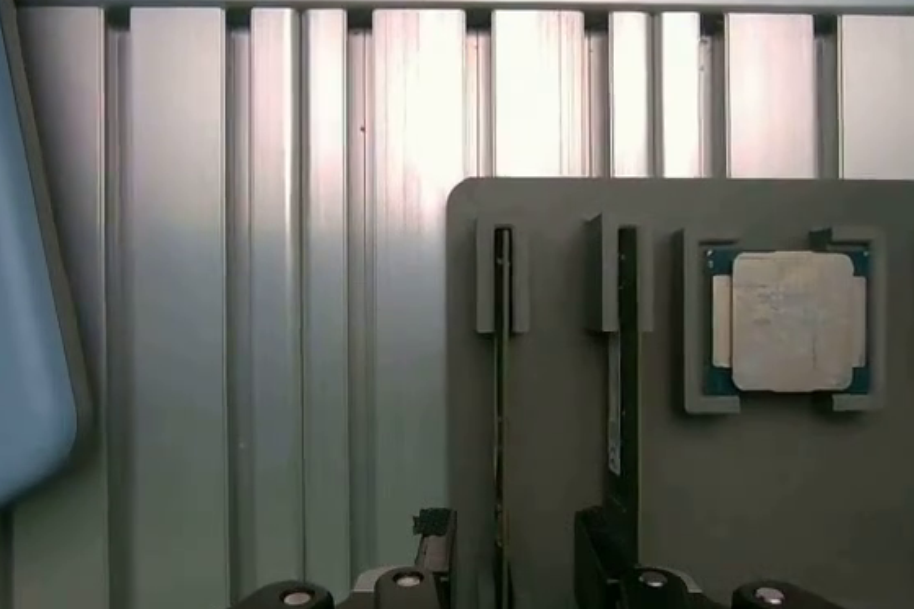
Input: How wide is the square silver processor at (798, 302), so I know how far to open the claw?
Output: approximately 4.2 centimetres
Input: distance from camera to the square silver processor at (798, 302)?
Output: approximately 19.7 centimetres
